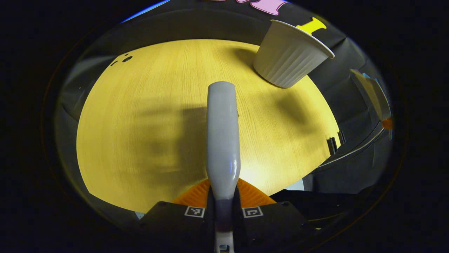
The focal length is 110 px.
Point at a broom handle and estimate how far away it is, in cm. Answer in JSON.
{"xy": [222, 140], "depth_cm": 9.9}
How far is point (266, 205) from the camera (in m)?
0.07
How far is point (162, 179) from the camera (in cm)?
15.1
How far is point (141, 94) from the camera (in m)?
0.19
